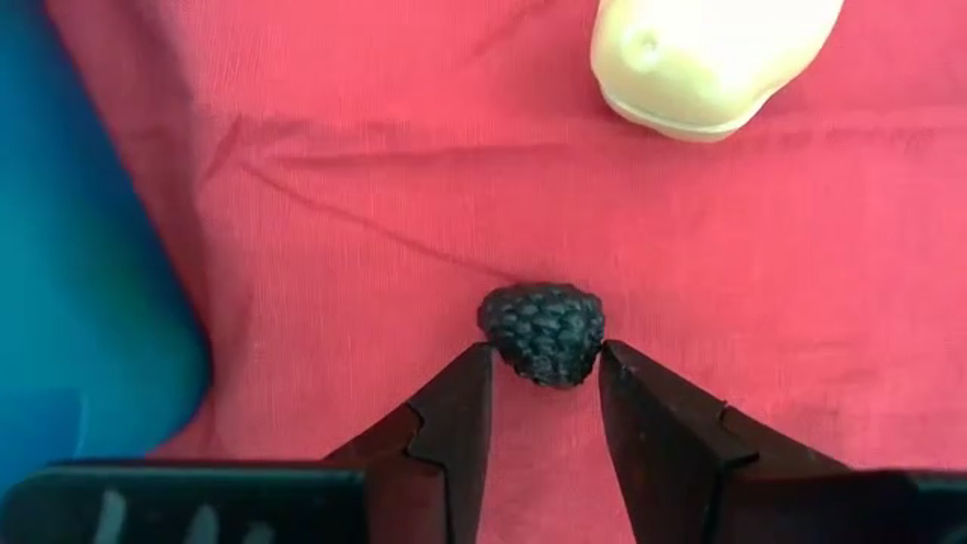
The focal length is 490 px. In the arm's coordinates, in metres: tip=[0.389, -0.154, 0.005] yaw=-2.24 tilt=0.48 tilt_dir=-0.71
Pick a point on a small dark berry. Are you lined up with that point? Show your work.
Small dark berry: pixel (543, 333)
Going straight down, the gripper lands at: (533, 363)
Offset right in the image ≈ 0.001 m
Offset up in the image ≈ 0.006 m
Image right, in the arm's axes = (cos(yaw), sin(yaw)) = (cos(-2.24), sin(-2.24)) = (-0.620, -0.784)
Image up, in the arm's axes = (-sin(yaw), cos(yaw)) = (0.784, -0.620)
Move = offset right × image right + offset up × image up = 0.001 × (-0.620, -0.784) + 0.006 × (0.784, -0.620) = (0.004, -0.005) m
New position = tip + move = (0.389, -0.154) + (0.004, -0.005) = (0.393, -0.159) m
Distance to move = √(0.004² + (-0.005)²) = 0.006 m
Lined up (within 0.02 m)? 0.006 < 0.02, so yes
